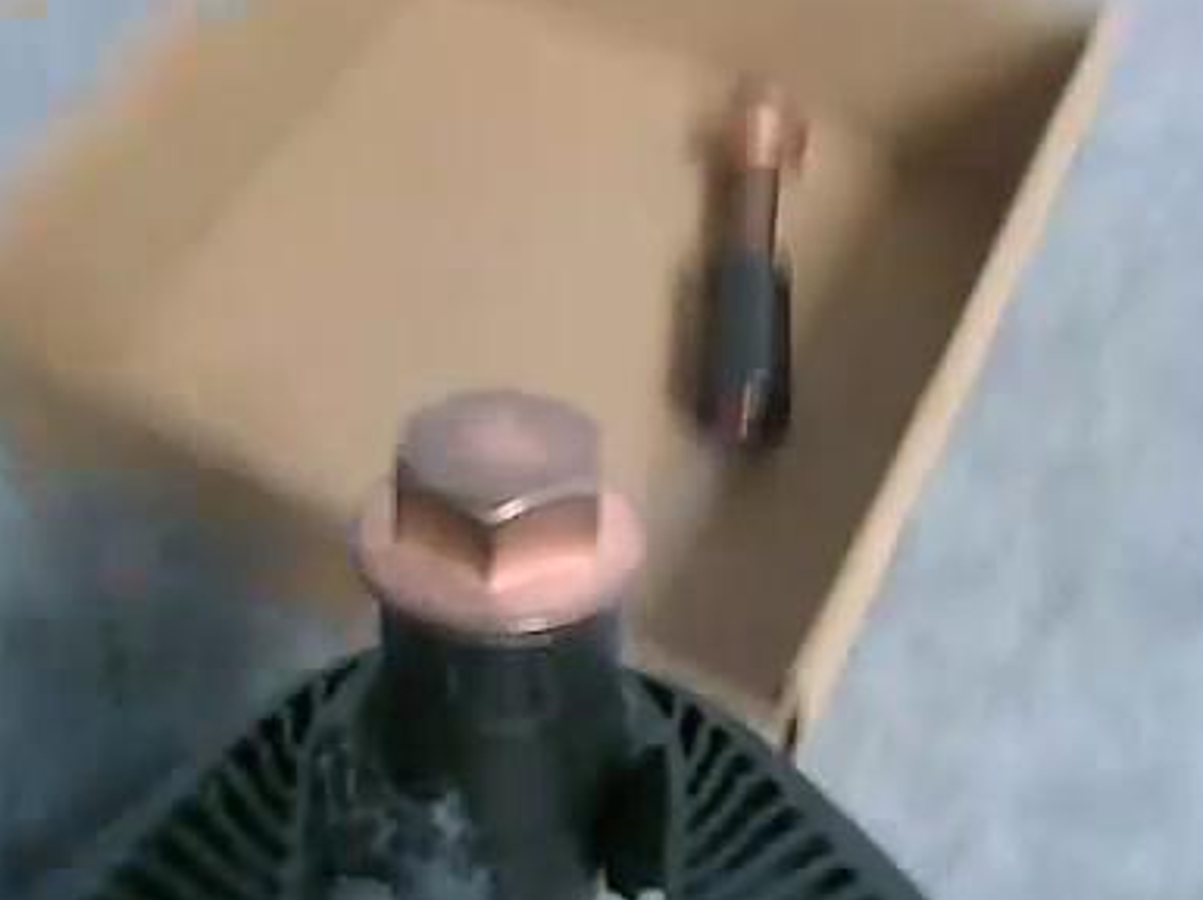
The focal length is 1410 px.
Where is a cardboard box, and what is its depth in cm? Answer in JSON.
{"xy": [398, 182], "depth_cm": 29.6}
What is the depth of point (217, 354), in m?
0.27
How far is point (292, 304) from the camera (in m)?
0.28
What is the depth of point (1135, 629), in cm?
25.1
